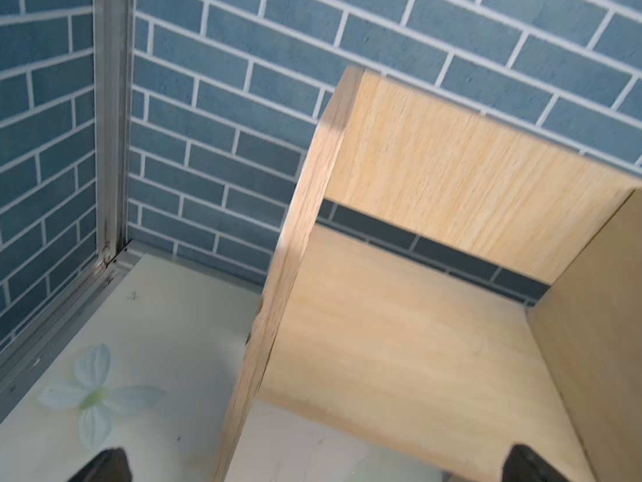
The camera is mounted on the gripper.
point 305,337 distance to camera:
226 millimeters.
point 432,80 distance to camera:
443 millimeters.
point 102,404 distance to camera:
417 millimeters.
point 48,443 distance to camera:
376 millimeters.
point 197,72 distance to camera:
476 millimeters.
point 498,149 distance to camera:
247 millimeters.
